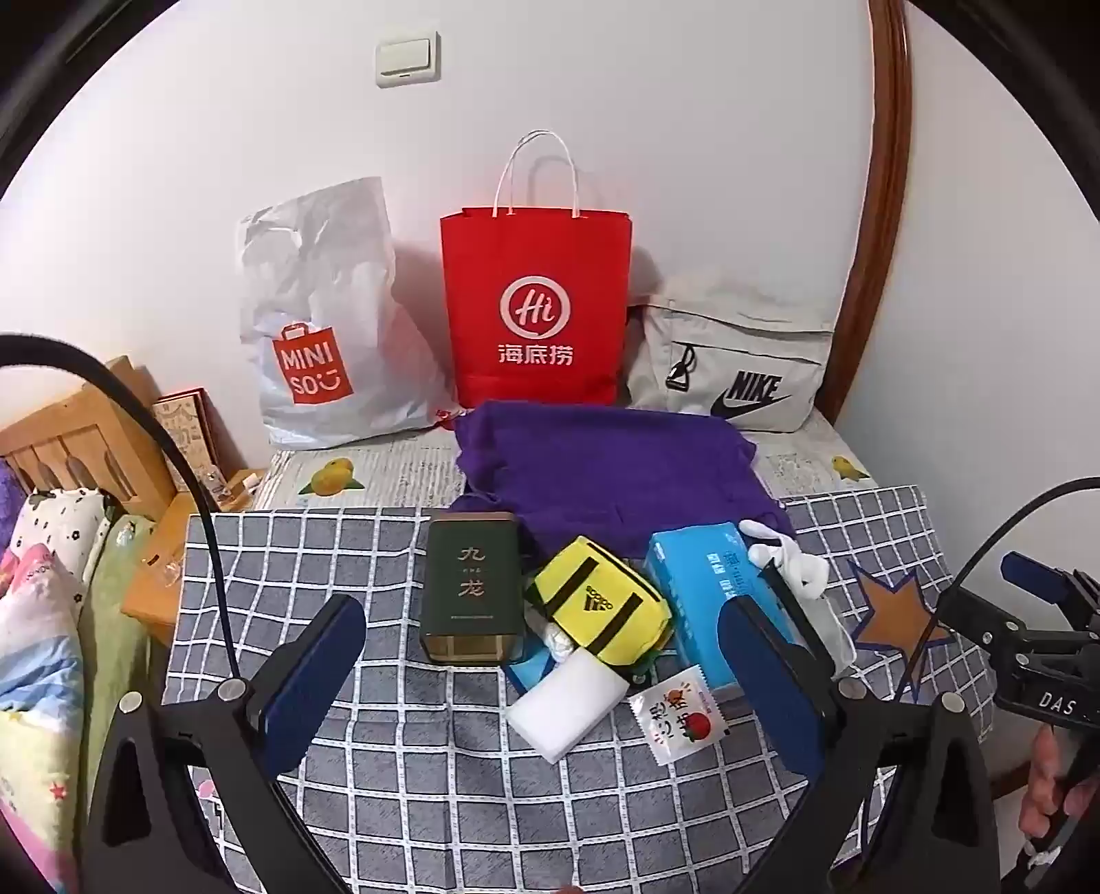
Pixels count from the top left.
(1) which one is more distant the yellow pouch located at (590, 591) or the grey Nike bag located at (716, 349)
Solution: the grey Nike bag
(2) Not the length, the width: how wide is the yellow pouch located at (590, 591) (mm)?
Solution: approx. 73 millimetres
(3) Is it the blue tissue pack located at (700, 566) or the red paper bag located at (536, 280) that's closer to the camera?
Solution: the blue tissue pack
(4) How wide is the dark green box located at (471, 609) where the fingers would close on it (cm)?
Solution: approx. 7.5 centimetres
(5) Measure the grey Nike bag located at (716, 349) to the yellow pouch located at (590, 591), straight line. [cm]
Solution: approx. 38.1 centimetres
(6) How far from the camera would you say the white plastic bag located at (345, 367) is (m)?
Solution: approx. 0.425 metres
